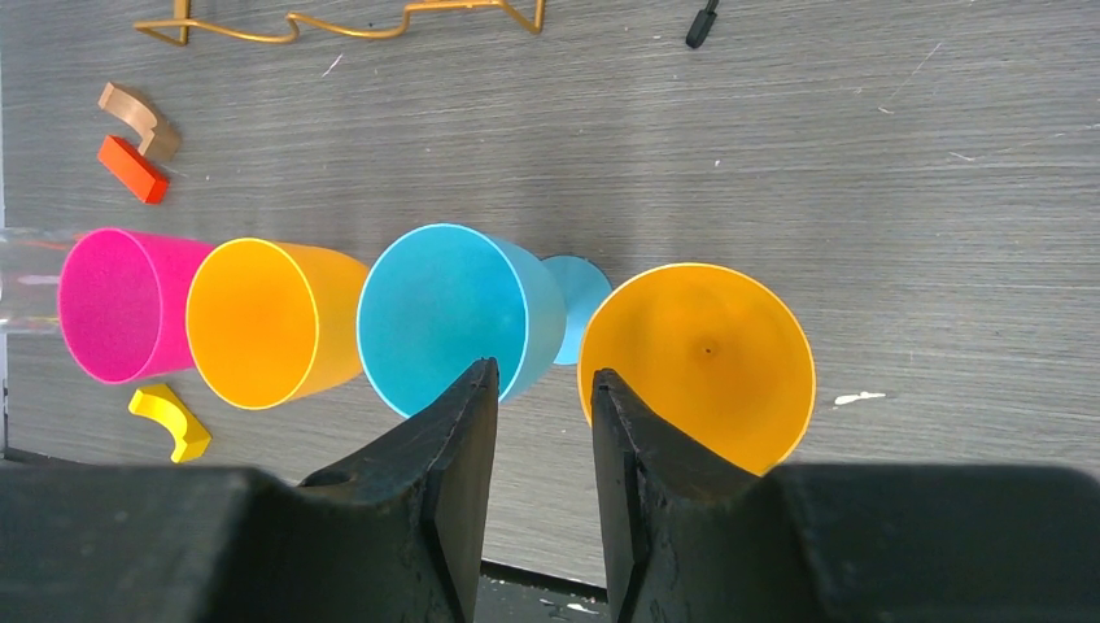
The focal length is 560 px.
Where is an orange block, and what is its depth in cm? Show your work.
Location: (135, 171)
Endpoints: (103, 142), (163, 198)
Size in pixels = √((163 - 103)² + (198 - 142)²) = 82 px
Physical size ≈ 7.9 cm
Depth = focal length × physical size / size in pixels = 560 × 7.9 / 82 = 54.0 cm
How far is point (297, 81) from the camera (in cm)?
45.7
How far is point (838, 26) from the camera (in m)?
0.33
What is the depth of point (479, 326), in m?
0.30
